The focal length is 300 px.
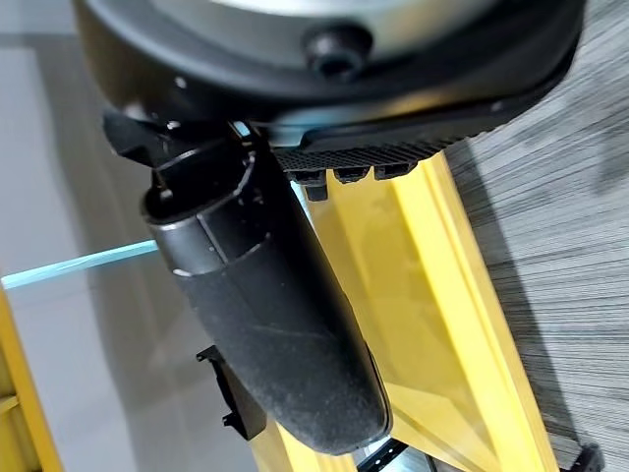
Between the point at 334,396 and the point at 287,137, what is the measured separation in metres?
0.061

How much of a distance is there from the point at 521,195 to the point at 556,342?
0.329m

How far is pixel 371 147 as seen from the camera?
2.74 inches

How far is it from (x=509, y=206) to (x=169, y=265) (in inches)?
29.17

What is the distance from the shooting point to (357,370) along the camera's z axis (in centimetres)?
7.4

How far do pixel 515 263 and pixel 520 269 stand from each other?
0.018m

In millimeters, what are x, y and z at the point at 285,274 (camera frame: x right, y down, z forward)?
(-6, 6, 60)

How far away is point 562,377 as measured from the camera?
0.648 metres

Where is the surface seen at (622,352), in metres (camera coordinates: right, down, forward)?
(0.577, 0.199, 0.547)

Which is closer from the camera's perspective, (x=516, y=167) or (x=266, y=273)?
(x=266, y=273)

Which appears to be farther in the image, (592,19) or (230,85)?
(592,19)

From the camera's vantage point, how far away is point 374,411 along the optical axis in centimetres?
8.0

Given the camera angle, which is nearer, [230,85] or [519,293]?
[230,85]

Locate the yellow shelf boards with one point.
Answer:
(422, 295)

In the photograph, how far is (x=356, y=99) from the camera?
5.2 cm

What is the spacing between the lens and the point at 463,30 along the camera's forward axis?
44 mm

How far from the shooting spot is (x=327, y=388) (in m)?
0.071

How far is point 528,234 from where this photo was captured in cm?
62.7
